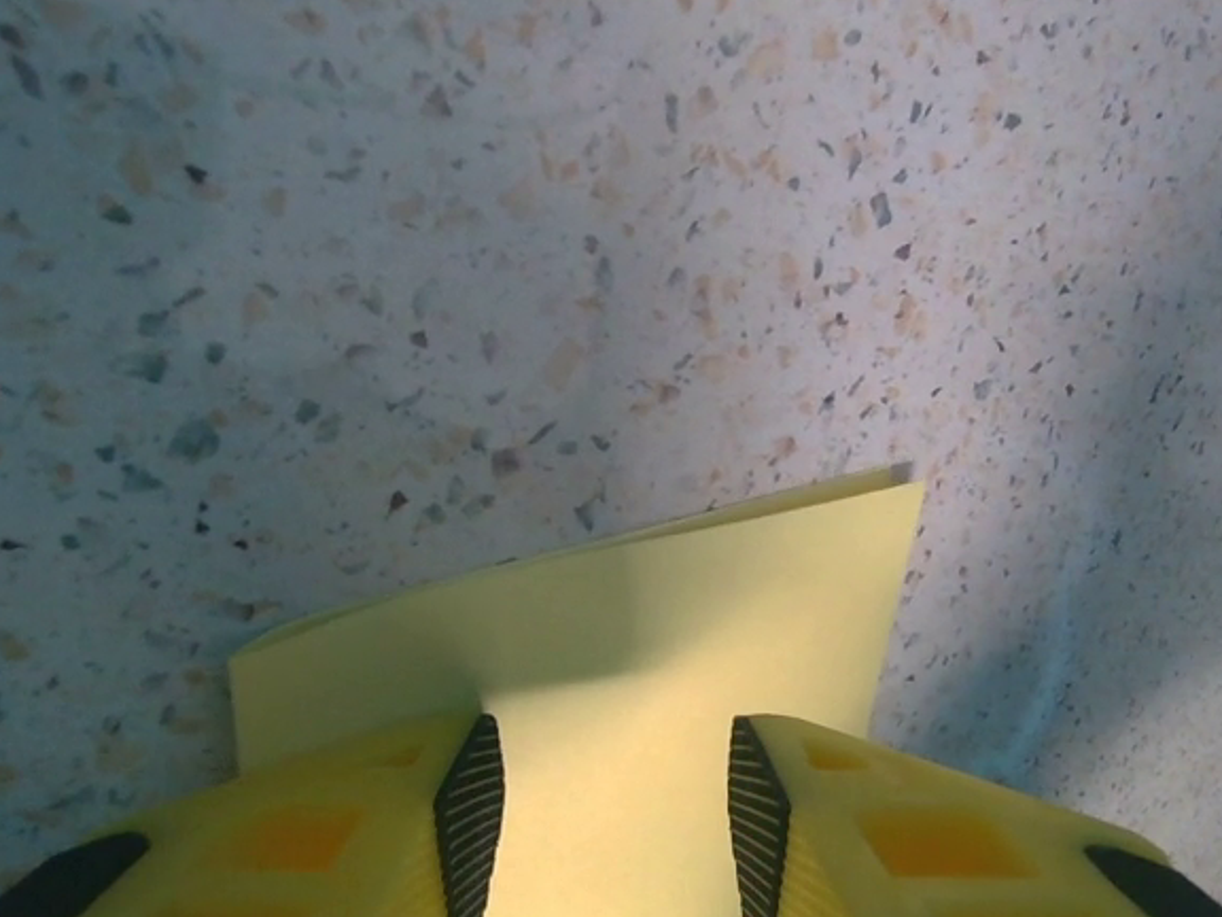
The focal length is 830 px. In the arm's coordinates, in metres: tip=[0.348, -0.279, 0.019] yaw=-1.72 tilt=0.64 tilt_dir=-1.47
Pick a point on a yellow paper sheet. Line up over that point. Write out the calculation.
Yellow paper sheet: at (616, 654)
Where the gripper would land: (575, 717)
Offset right in the picture ≈ 0.005 m
Offset up in the picture ≈ 0.007 m
Picture right, in the arm's axes = (cos(yaw), sin(yaw)) = (cos(-1.72), sin(-1.72)) = (-0.149, -0.989)
Picture up, in the arm's axes = (-sin(yaw), cos(yaw)) = (0.989, -0.149)
Move = offset right · picture right + offset up · picture up = 0.005 · (-0.149, -0.989) + 0.007 · (0.989, -0.149) = (0.006, -0.006) m
Goal = tip + move = (0.348, -0.279) + (0.006, -0.006) = (0.354, -0.285) m
Length of the move = √(0.006² + (-0.006)²) = 0.008 m
Lined up before moving (within 0.02 m)? 0.008 < 0.02, so yes
